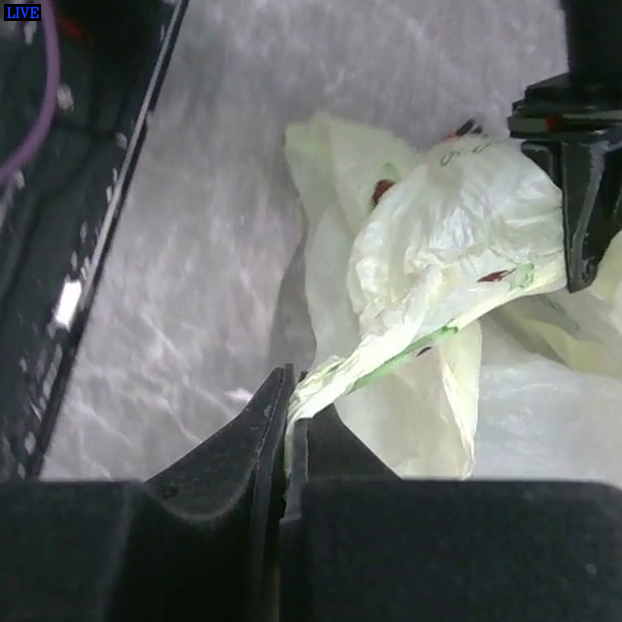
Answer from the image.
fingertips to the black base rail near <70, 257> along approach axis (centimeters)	20
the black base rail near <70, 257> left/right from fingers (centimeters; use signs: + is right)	-16
